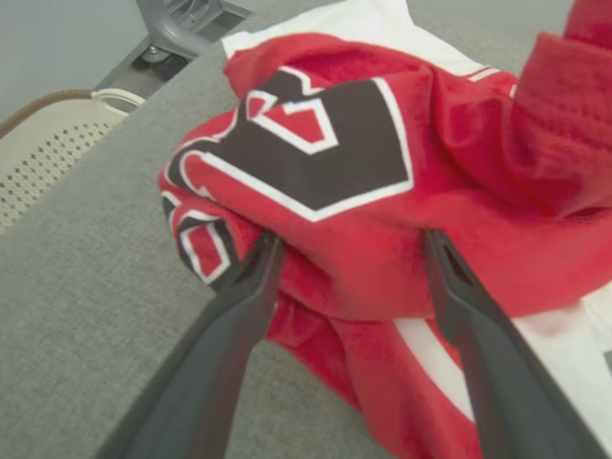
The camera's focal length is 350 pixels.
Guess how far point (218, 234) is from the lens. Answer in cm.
10.4 cm

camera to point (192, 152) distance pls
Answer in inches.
4.0 in

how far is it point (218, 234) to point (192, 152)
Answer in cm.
2.4 cm

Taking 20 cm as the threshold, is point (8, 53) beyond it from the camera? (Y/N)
Y

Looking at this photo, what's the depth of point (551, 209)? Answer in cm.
8.4 cm

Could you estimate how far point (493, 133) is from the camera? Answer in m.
0.084 m

